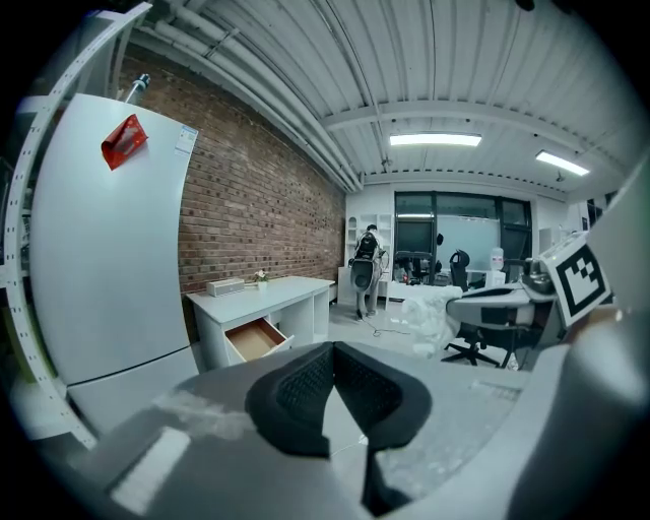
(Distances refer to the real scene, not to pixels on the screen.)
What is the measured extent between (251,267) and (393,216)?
8.988 feet

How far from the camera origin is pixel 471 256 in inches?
109.19

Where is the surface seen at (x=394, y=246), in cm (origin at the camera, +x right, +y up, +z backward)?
(148.4, 41.9, -331.7)

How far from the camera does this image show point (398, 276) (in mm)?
3351

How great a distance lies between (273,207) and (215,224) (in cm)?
68.1

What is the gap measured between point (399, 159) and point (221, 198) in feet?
9.94

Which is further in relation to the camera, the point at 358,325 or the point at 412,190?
the point at 412,190

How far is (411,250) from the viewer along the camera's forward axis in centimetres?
322.1

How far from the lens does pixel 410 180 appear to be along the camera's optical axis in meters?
2.83

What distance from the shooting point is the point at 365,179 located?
125.71 inches

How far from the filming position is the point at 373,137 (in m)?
1.93

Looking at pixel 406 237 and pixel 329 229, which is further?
pixel 406 237

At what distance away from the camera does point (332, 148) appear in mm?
1788

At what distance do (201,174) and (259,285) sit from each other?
96.2 cm

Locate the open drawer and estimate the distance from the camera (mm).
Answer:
[254,339], 815 mm

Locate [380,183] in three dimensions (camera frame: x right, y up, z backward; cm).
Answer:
(115.9, 186.1, -315.0)

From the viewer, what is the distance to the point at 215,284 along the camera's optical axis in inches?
33.95

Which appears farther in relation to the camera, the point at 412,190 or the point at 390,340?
the point at 412,190
